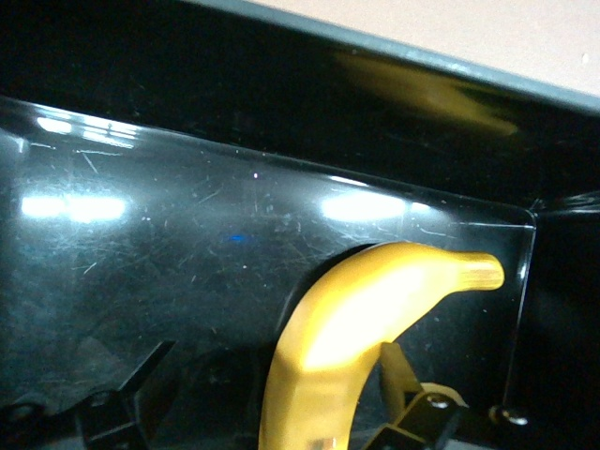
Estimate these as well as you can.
Depth of the spot at pixel (x=168, y=267) from the viewer? Tell me briefly. -> It's 166 mm away.
Which object, the spot at pixel (x=353, y=52) or the spot at pixel (x=360, y=185), has more distance to the camera? Tell me briefly. -> The spot at pixel (x=360, y=185) sits farther back.
I'd like the distance from the camera to the spot at pixel (x=411, y=121). Tell me briefly. -> It's 111 mm away.
Tell me how much more distant the spot at pixel (x=568, y=17) is than the spot at pixel (x=186, y=15). Tell me briefly. -> Around 116 mm, I think.
What's the spatial distance between the spot at pixel (x=353, y=52) and the spot at pixel (x=168, y=267)? Tell me briefly. -> 126 mm
The spot at pixel (x=360, y=185) to the spot at pixel (x=411, y=121), how far? Tell me briefly. -> That's roughly 68 mm.
Find the distance between the spot at pixel (x=505, y=384) and the camera. Tell me briefly. -> Roughly 189 mm from the viewpoint.
what is distance between the spot at pixel (x=186, y=15) and the spot at pixel (x=505, y=384)
Tell me briefly. -> 215 mm
